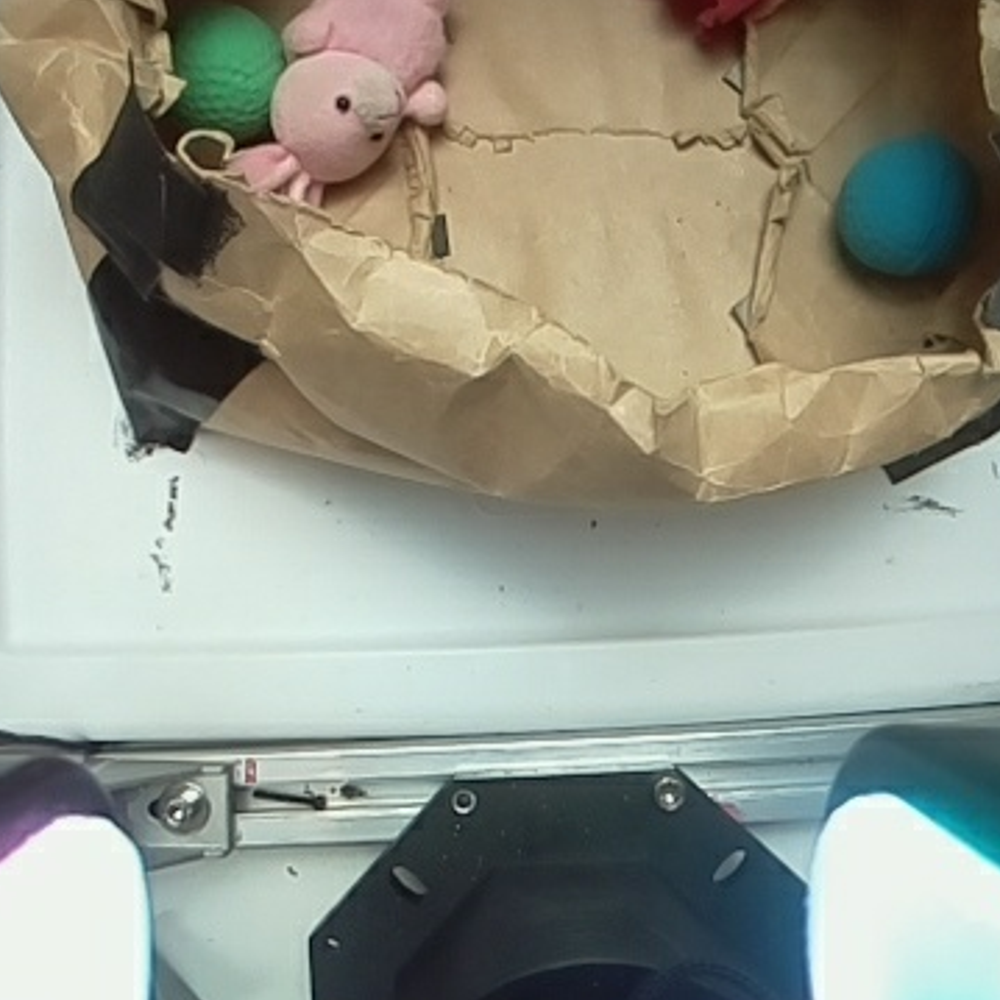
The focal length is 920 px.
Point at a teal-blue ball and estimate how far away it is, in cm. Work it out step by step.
Pixel: (909, 201)
Edges: (839, 206), (976, 206)
Size in the image = 976 - 839 = 137 px
Actual size ≈ 3.8 cm
Distance from the camera = focal length · actual size / size in the image = 920 · 3.8 / 137 = 25.5 cm
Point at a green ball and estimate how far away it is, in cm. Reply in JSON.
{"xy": [227, 48], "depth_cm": 26.1}
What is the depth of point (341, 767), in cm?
28.1
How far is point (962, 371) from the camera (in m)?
0.176
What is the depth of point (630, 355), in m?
0.291
